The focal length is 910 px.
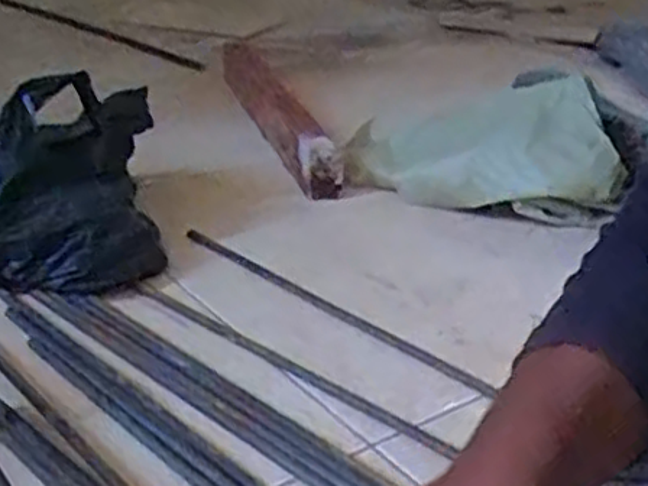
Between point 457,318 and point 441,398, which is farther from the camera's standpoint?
point 457,318

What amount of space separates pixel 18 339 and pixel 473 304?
36.4 cm

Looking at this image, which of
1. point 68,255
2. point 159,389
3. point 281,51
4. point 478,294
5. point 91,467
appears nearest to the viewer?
point 91,467

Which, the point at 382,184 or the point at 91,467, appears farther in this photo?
the point at 382,184

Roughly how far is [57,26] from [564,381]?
3.532 ft

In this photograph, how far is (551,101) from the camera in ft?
3.003

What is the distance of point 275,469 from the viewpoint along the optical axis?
55.8 centimetres

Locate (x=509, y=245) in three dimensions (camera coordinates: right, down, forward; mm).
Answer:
(172, 2, 845)

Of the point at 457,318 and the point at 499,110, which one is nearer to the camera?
the point at 457,318

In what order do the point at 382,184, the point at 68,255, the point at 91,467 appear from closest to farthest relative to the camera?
the point at 91,467
the point at 68,255
the point at 382,184

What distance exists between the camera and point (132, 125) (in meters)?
0.806

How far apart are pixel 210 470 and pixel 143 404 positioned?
0.078 metres

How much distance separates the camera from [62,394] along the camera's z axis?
1.997 feet

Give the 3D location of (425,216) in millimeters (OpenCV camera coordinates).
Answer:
(100, -26, 896)

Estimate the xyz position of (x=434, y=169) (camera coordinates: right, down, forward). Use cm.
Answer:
(10.7, -7.1, 88.1)

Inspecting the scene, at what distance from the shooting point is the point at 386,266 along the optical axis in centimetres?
81.6

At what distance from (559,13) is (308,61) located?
41.4 cm

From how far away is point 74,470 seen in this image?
54.6cm

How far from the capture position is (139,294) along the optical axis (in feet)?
2.383

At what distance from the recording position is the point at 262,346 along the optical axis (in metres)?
0.675

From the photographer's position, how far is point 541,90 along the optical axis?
3.071 ft

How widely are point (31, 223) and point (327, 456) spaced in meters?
0.290

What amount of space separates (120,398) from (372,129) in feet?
1.583
